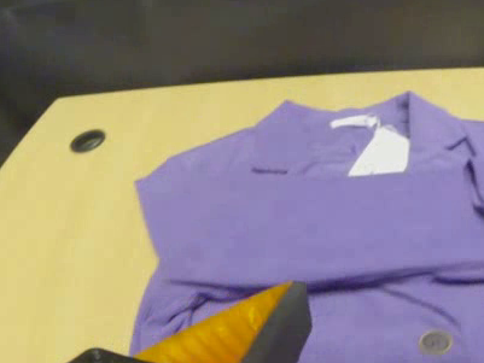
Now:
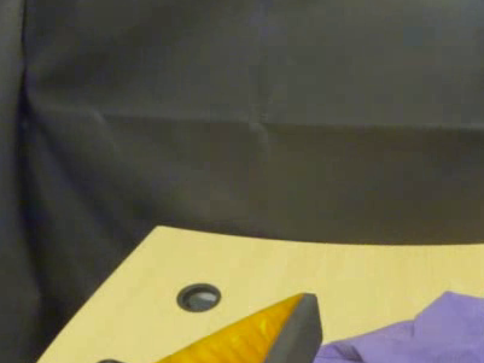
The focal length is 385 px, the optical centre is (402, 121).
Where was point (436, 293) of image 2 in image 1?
[278, 102]
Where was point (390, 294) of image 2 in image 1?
[245, 108]
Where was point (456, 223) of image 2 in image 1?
[305, 57]
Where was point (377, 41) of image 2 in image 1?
out of view
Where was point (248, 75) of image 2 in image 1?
out of view
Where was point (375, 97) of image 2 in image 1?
out of view
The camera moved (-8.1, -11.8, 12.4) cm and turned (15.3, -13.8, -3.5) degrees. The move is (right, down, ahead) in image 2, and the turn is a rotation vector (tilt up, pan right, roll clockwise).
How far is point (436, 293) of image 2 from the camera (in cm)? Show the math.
In image 1: (278, 102)
Lens distortion: too large to triangulate
Depth by eye ≈ 40.9 cm
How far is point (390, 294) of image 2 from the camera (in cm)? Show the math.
In image 1: (245, 108)
Lens distortion: too large to triangulate
Depth by eye ≈ 40.5 cm
